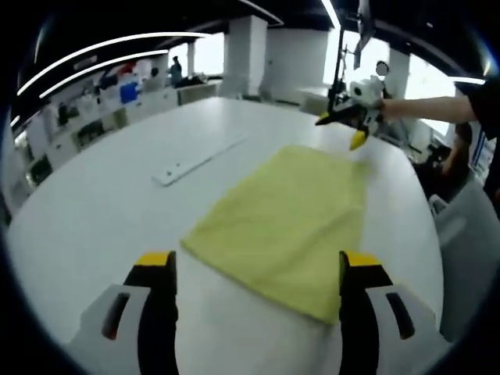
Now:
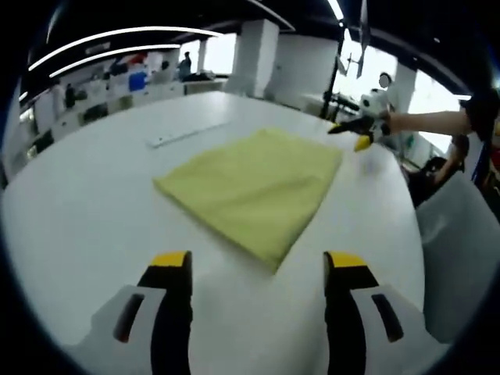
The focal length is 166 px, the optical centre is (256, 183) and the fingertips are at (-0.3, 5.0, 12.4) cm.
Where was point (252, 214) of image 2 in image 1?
[306, 275]
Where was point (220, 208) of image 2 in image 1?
[274, 275]
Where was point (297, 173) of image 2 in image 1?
[336, 207]
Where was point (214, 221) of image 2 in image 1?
[273, 293]
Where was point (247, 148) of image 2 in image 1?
[275, 178]
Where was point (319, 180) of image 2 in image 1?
[359, 211]
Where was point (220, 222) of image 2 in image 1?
[281, 293]
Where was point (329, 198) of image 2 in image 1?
[366, 229]
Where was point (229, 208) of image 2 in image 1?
[281, 273]
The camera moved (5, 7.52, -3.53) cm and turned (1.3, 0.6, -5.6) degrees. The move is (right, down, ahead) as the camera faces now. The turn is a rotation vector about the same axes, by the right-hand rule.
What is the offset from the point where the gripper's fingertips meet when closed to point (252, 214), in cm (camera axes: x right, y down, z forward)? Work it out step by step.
Same point in image 1: (306, 275)
Lens distortion: too large to triangulate
Depth by eye ≈ 19.6 cm
Right of the camera = (x - centre x) · depth / focal length = (252 - 256) · 19.6 / 166 = -0.5 cm
Down from the camera = (y - centre y) · depth / focal length = (214 - 183) · 19.6 / 166 = 3.7 cm
From the fingertips = (right, down, depth) - fingertips = (-0.5, 3.7, 19.6) - (-0.3, 5.0, 12.4) = (-0.2, -1.3, 7.2) cm
Between the fingers? no
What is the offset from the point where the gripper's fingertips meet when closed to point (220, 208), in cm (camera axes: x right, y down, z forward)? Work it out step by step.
Same point in image 1: (274, 275)
Lens distortion: too large to triangulate
Depth by eye ≈ 19.5 cm
Right of the camera ≈ -4.3 cm
Down from the camera ≈ 3.1 cm
From the fingertips = (right, down, depth) - fingertips = (-4.3, 3.1, 19.5) - (-0.3, 5.0, 12.4) = (-4.0, -1.9, 7.1) cm
Between the fingers? no
